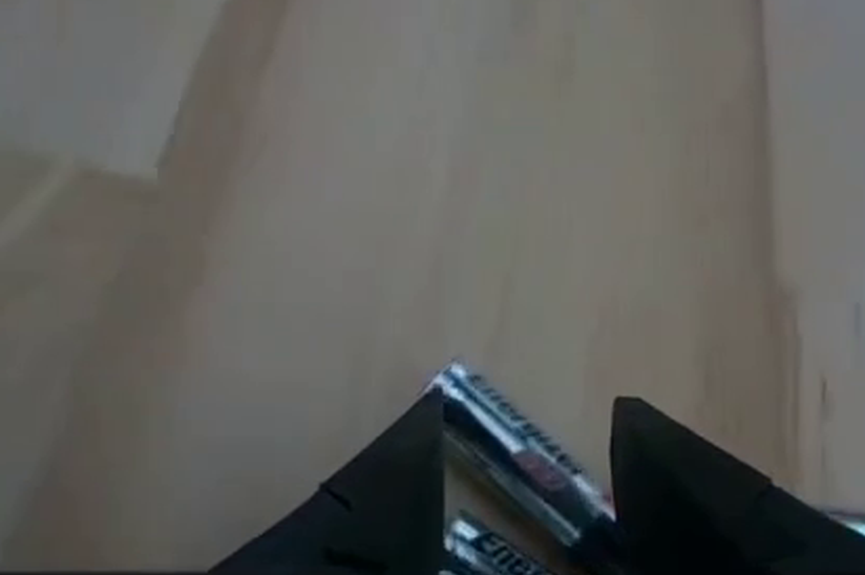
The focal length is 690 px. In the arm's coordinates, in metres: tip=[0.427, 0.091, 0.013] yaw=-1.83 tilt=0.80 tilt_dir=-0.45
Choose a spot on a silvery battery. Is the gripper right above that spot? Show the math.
Silvery battery: pixel (511, 443)
Where the gripper would land: (494, 448)
Offset right in the image ≈ 0.003 m
Offset up in the image ≈ 0.001 m
Image right, in the arm's axes = (cos(yaw), sin(yaw)) = (cos(-1.83), sin(-1.83)) = (-0.256, -0.967)
Image up, in the arm's axes = (-sin(yaw), cos(yaw)) = (0.967, -0.256)
Move = offset right · image right + offset up · image up = 0.003 · (-0.256, -0.967) + 0.001 · (0.967, -0.256) = (0.000, -0.003) m
Target = tip + move = (0.427, 0.091) + (0.000, -0.003) = (0.427, 0.088) m
Length of the move = √(0.000² + (-0.003)²) = 0.003 m
Lined up (within 0.02 m)? 0.003 < 0.02, so yes
